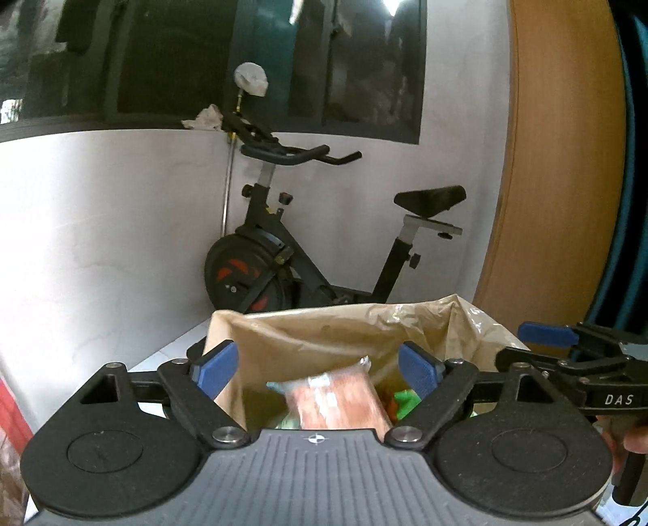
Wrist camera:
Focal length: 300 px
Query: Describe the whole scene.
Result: An open brown bag holding a clear packet of something orange-pink and a bit of green sits just beyond a black and grey gripper with blue pads. Behind it, a black exercise bike stands against a pale wall beneath a dark window. On the right are a wooden panel, a dark teal curtain-like surface and part of another black device with a hand near it.
Query: How much distance separates the camera from the spot at pixel (x=378, y=409)?
Result: Approx. 23.8 centimeters
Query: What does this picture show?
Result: A black gripper is in front of an open brown bag with packaged items inside, with an exercise bike standing by the wall behind it.
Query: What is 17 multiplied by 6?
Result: 17 multiplied by 6 is 102.
Query: What's the distance from my viewpoint to the reddish-brown packet at (x=336, y=399)?
Result: Approx. 24.7 centimeters
Query: Is the spot at pixel (x=237, y=65) out past 67 centimeters from the camera? Answer yes or no.
Result: Yes
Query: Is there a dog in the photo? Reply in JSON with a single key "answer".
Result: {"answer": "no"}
